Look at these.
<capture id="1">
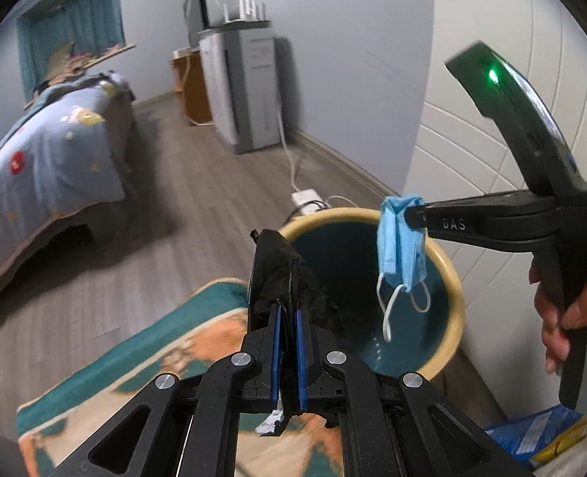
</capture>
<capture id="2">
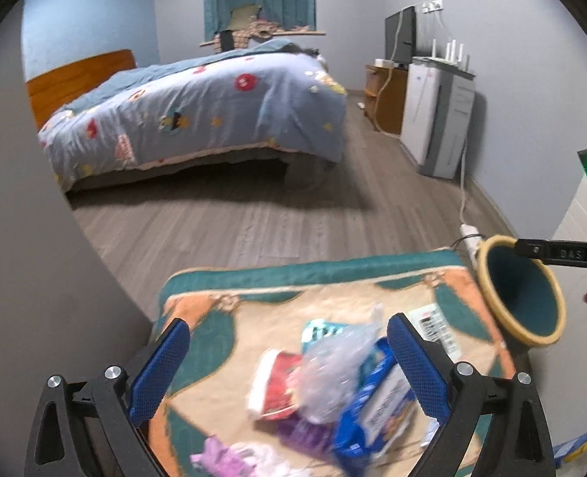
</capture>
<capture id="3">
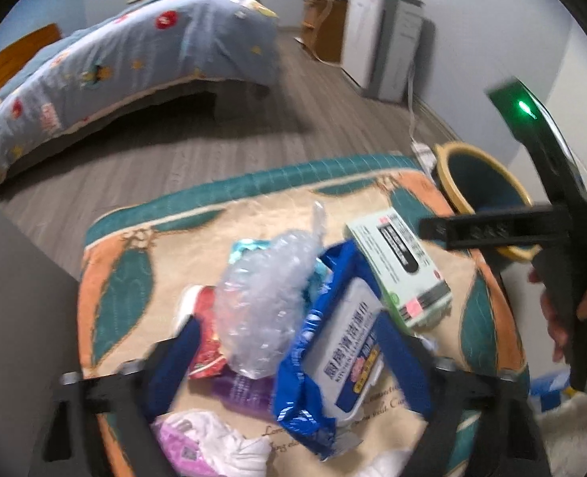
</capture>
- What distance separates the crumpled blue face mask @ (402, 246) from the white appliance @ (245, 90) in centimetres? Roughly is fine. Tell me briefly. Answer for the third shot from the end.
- Close to 94 cm.
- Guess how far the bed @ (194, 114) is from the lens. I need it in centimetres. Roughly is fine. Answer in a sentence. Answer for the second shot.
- The camera is 79 cm from the bed @ (194, 114).
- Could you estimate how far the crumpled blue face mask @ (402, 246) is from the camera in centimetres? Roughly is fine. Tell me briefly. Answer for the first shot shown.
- 21 cm, roughly.
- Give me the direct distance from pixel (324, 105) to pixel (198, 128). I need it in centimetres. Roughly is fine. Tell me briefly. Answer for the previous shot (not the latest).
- Roughly 47 cm.
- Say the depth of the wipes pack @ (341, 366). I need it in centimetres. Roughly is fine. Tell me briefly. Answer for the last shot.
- Maybe 13 cm.
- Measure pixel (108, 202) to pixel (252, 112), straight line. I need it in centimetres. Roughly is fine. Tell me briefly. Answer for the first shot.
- Around 67 cm, point to point.
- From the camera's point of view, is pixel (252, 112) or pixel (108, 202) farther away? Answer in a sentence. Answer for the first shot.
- My answer is pixel (252, 112).
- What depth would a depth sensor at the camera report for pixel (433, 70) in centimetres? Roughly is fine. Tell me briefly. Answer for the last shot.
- About 79 cm.
